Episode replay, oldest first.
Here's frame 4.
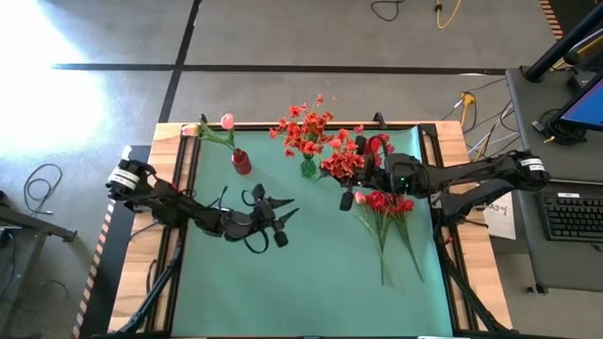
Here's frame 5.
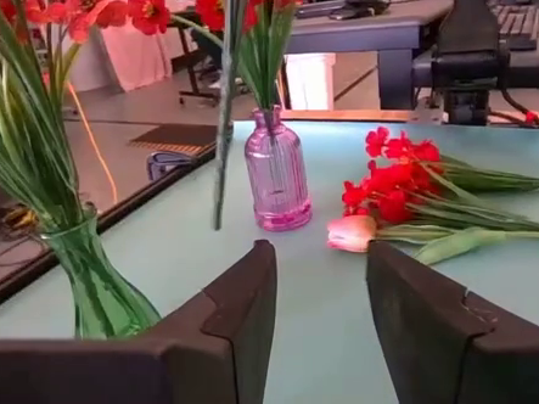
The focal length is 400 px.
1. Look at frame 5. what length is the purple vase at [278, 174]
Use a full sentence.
Lengthwise, the purple vase at [278, 174] comes in at around 126 mm.
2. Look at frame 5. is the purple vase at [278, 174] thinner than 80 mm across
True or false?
true
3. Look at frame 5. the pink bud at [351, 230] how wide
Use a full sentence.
To grasp the pink bud at [351, 230], the gripper must open about 45 mm.
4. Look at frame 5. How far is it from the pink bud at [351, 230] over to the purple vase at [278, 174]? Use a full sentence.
The distance separating the pink bud at [351, 230] and the purple vase at [278, 174] is roughly 95 mm.
